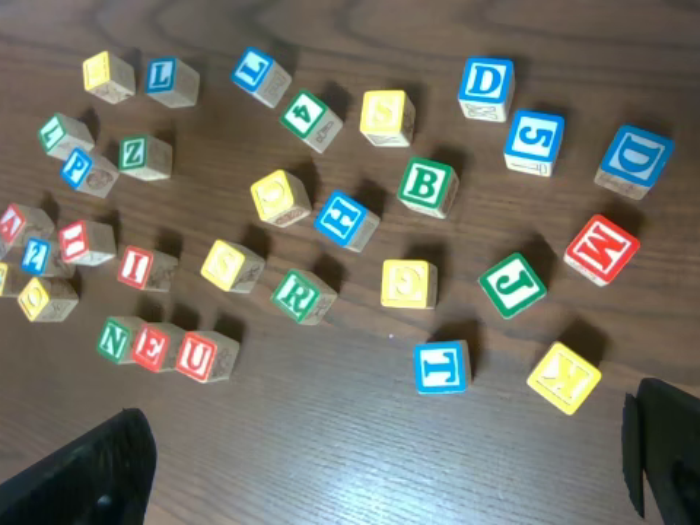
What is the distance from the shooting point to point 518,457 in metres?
0.292

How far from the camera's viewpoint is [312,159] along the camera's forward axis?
375mm

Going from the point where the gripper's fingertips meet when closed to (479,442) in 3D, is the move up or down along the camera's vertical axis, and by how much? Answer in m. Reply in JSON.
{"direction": "down", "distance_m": 0.082}

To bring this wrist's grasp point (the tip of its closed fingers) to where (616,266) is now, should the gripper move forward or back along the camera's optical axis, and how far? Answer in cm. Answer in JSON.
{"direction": "forward", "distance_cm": 16.2}

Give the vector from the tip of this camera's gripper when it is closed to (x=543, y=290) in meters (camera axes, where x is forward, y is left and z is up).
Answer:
(0.177, -0.109, 0.018)

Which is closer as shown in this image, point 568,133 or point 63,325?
point 568,133

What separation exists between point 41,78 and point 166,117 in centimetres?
18.5

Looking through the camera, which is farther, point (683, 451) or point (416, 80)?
point (416, 80)

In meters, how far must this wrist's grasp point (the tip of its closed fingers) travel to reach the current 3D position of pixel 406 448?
0.245

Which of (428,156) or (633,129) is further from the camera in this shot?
(428,156)

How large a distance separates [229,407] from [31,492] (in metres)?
0.324

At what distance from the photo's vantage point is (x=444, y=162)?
33.4 centimetres

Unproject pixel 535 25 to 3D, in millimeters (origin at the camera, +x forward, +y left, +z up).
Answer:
(321, -130, 166)

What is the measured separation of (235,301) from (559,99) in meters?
0.282

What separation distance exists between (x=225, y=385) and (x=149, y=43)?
1.083 ft

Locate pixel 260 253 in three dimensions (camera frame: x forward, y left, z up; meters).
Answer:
(0.383, 0.071, 0.008)

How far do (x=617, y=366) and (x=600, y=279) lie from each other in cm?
5.8

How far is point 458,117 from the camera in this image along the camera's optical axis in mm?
334

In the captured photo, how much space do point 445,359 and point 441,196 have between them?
0.103 meters

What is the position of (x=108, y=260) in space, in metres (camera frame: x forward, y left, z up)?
(0.444, 0.220, 0.002)

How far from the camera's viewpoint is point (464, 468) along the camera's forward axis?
0.996ft

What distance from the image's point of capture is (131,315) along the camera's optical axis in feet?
1.397

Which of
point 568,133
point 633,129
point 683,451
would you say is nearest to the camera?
point 683,451

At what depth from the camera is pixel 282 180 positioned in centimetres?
34.8

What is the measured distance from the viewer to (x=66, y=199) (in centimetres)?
47.5

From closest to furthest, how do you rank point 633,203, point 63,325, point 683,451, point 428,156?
point 683,451, point 633,203, point 428,156, point 63,325

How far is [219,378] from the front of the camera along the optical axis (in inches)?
14.59
